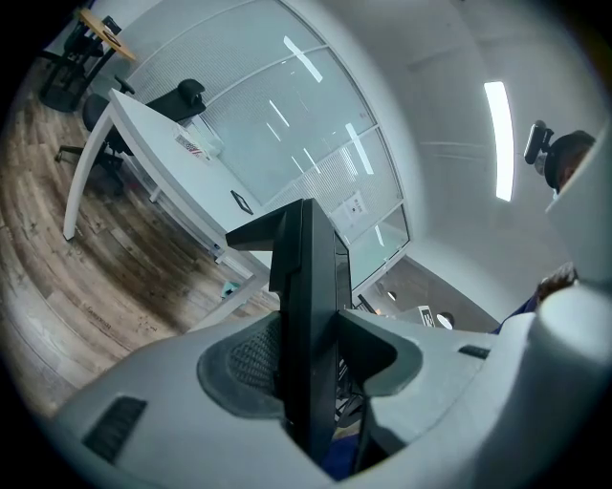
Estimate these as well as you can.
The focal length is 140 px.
camera range to point column 398, row 230 (centimeters)	227.7
range to point column 413, row 201 (centimeters)	200.6
estimated depth of point column 335, row 362 (centimeters)	10.0
depth reading for point column 252, row 149 (centimeters)	113.2
farther from lens, point column 310, row 350 or point column 307, row 188	point column 307, row 188
point column 323, row 235 camera distance (centimeters)	12.3
point column 323, row 235 to point column 307, row 188 straight line (centimeters)	143.5
